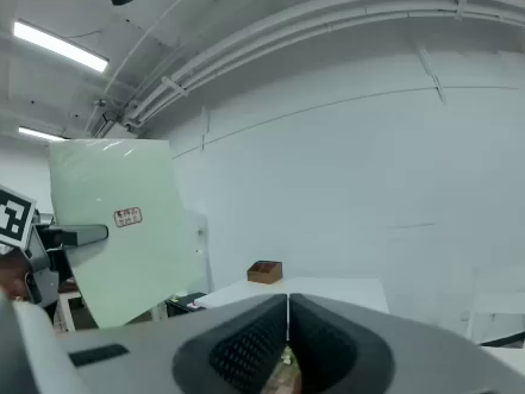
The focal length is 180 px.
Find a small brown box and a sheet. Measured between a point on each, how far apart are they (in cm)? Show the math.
Small brown box: pixel (264, 271), depth ≈ 120.6 cm
Sheet: pixel (120, 242), depth ≈ 25.5 cm
Difference across the image ≈ 43.5 cm
Depth difference = 120.6 - 25.5 = 95.1 cm
Total distance = sqrt(difference across the image^2 + depth difference^2) = sqrt(43.5^2 + 95.1^2) = 104.6 cm
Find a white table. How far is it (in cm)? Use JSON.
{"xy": [336, 288], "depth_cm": 95.0}
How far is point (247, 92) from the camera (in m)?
1.882
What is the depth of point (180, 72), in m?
1.560
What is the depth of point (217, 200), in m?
1.876
